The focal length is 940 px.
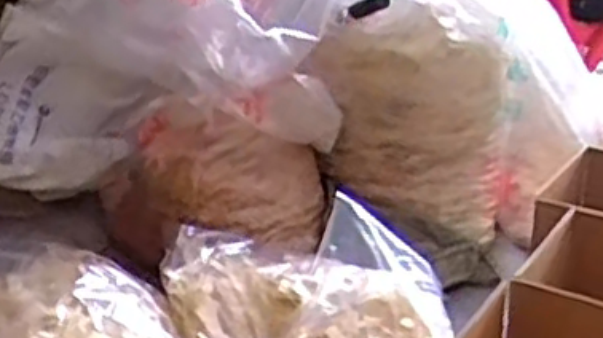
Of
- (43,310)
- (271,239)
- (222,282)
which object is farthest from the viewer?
(271,239)

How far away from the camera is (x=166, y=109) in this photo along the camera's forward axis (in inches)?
64.07

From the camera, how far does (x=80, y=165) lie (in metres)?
1.81

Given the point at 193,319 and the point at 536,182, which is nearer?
the point at 193,319

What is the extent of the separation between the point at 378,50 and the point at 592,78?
597 mm

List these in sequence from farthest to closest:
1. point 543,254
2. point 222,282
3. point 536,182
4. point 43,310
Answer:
point 536,182 > point 222,282 > point 43,310 > point 543,254

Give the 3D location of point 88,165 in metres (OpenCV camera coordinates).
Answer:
(-0.405, -0.008, 1.785)

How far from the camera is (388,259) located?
133.8 centimetres

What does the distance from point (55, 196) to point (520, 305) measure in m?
1.09

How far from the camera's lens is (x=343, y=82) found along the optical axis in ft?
5.29

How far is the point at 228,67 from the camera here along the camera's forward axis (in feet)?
5.36

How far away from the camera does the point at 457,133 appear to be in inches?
65.71

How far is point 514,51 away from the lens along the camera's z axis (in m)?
1.75

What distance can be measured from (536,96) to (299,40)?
512 mm

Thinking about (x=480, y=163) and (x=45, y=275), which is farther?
(x=480, y=163)

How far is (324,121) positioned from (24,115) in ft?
1.96

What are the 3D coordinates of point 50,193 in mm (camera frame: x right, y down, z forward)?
(-485, 48, 1811)

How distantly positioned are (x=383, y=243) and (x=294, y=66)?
1.274ft

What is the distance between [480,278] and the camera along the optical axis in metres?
1.64

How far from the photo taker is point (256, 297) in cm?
132.2

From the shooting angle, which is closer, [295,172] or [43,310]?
[43,310]

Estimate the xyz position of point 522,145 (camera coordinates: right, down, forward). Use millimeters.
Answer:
(411, -43, 1755)

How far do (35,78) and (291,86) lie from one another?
0.57 meters
